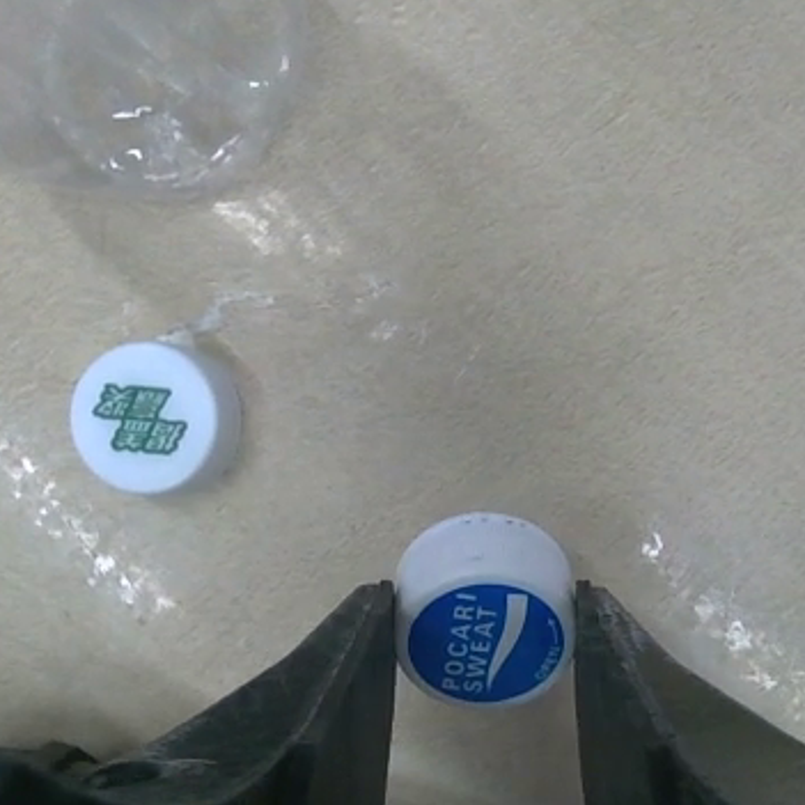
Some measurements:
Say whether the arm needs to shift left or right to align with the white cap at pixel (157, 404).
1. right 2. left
2.
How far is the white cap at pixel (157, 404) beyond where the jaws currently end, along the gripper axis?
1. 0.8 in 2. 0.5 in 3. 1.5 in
3.
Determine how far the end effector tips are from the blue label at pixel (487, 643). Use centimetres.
0.7 cm
